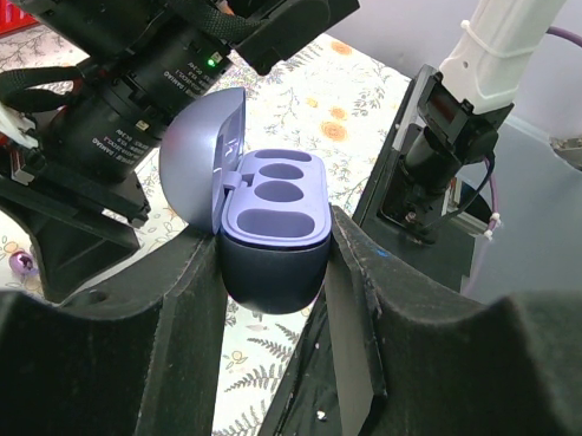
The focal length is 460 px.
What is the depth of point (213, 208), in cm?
10.5
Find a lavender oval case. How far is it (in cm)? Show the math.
Location: (262, 199)
Opposite edges: (192, 103), (318, 289)
Apparent size = √((318 - 192)² + (289 - 103)²) = 225 px
True size ≈ 5.4 cm
Depth = focal length × true size / apparent size = 460 × 5.4 / 225 = 11.0 cm
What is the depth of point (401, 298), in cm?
7.4
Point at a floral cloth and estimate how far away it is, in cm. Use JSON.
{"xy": [328, 102], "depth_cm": 63.2}
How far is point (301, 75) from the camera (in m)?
0.658
